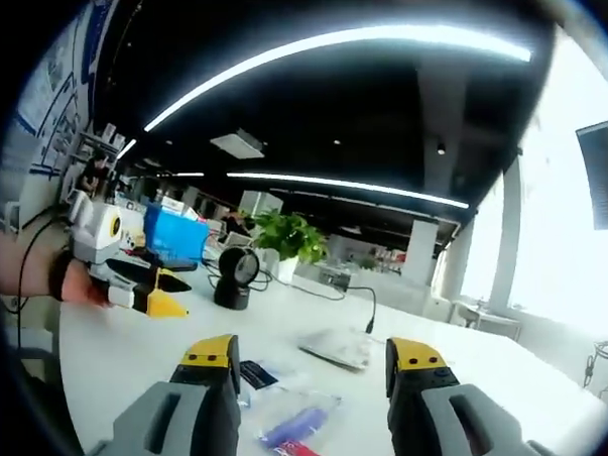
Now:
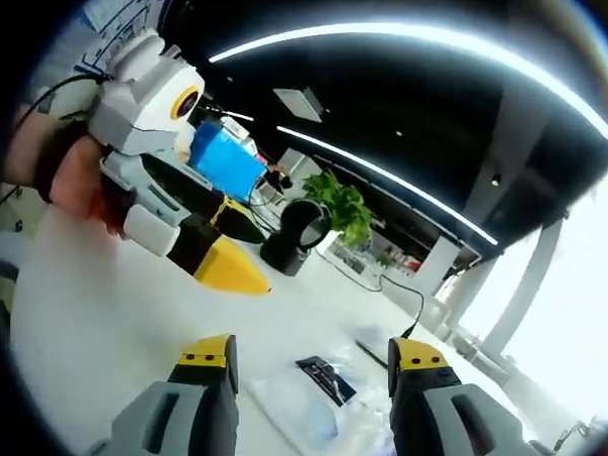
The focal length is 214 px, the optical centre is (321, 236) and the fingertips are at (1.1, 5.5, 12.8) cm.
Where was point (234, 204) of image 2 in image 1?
[165, 271]
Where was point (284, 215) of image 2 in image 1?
[220, 263]
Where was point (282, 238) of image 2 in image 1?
[226, 282]
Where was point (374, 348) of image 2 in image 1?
[318, 348]
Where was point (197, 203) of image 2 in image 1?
[142, 277]
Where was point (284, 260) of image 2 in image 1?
[232, 299]
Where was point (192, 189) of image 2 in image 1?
[137, 270]
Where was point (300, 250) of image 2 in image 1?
[241, 288]
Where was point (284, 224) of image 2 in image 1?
[223, 270]
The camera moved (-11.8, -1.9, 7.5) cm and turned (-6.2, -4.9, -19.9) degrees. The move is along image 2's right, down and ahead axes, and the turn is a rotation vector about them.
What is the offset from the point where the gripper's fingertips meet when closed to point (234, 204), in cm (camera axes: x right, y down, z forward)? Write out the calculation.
In image 1: (165, 271)
Lens distortion: too large to triangulate
Depth by eye ~ 17.9 cm
Right of the camera ~ -7.8 cm
Down from the camera ~ -2.9 cm
Offset = (right, down, depth) - fingertips = (-7.8, -2.9, 17.9) - (1.1, 5.5, 12.8) = (-8.9, -8.4, 5.1) cm
Is that point where the fingertips would close? no
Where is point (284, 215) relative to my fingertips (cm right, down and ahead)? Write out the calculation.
In image 1: (220, 263)
Lens distortion: too large to triangulate
Depth by eye ~ 36.1 cm
Right of the camera = (x - centre x) * depth / focal length = (284 - 321) * 36.1 / 214 = -6.2 cm
Down from the camera = (y - centre y) * depth / focal length = (215 - 236) * 36.1 / 214 = -3.5 cm
Offset = (right, down, depth) - fingertips = (-6.2, -3.5, 36.1) - (1.1, 5.5, 12.8) = (-7.3, -9.0, 23.3) cm
Is that point where the fingertips would close? no
